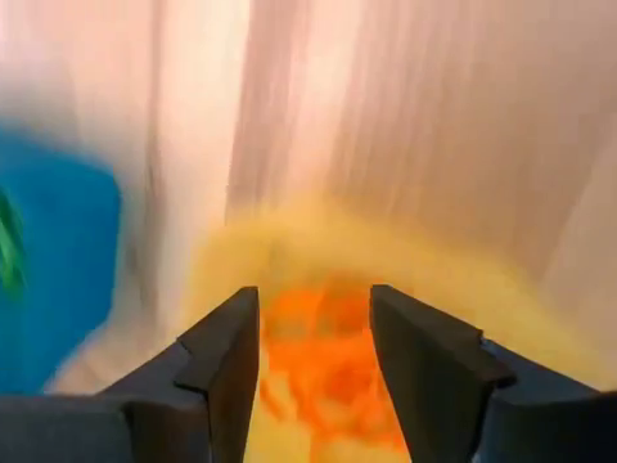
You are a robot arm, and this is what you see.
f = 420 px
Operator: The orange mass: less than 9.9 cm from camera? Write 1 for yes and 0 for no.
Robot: 0
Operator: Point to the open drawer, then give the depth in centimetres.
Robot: No open drawer in view.
